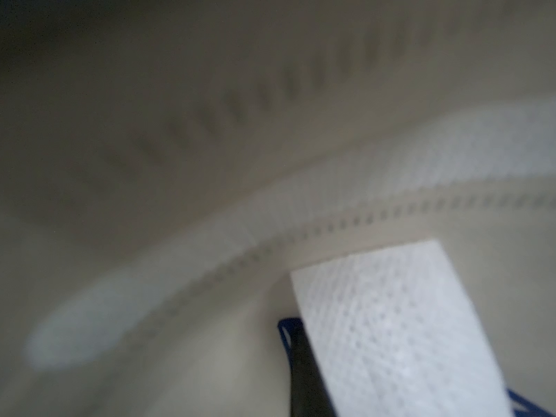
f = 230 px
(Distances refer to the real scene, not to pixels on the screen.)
Find the distance between the point at column 297, row 399 and the point at column 328, row 395.
0.3 in
Find the distance between the point at column 274, row 394 and the point at column 288, row 360.
[1] 0.6 in [2] 2.2 in [3] 1.1 in
3
Estimate how far from the lens the point at column 250, row 393 is.
[1] 0.9 in [2] 0.4 in [3] 4.1 in [4] 1.9 in
3
From the camera, how far is the point at column 297, row 399?
[1] 0.4 in [2] 2.5 in [3] 0.8 in [4] 1.4 in
2
Now determine: the point at column 274, row 394 or the point at column 288, row 360, which is farther from the camera?
[1] the point at column 274, row 394 [2] the point at column 288, row 360
2
Work out how far the point at column 328, row 395 is from the camera's viewpoint.
[1] 5.3 in [2] 11.0 in [3] 1.2 in [4] 2.5 in
4
